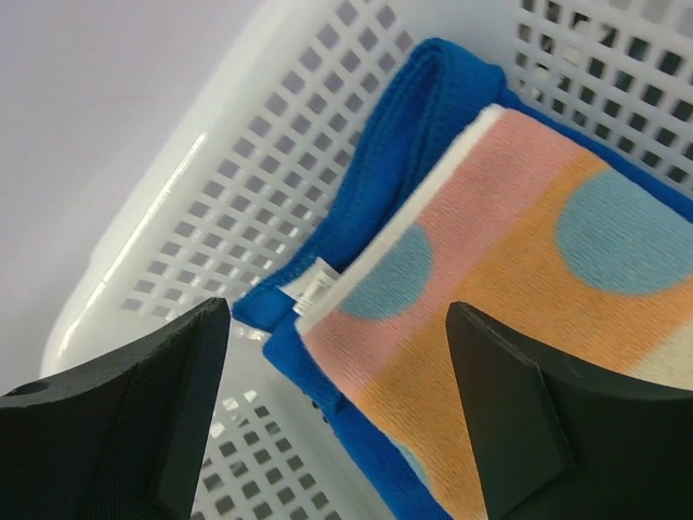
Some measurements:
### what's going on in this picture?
a dark two-fingered gripper is over a white perforated basket holding a blue cloth and a pink and orange one with blue dots.

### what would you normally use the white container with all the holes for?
holding laundry or other household items

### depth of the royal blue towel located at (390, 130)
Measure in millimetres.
about 189 mm

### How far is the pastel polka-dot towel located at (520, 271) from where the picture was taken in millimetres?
about 159 mm

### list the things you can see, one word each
basket, towels, tag, gripper

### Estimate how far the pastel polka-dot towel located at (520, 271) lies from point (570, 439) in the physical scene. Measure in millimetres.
about 96 mm

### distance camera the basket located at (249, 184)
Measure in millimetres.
about 183 mm

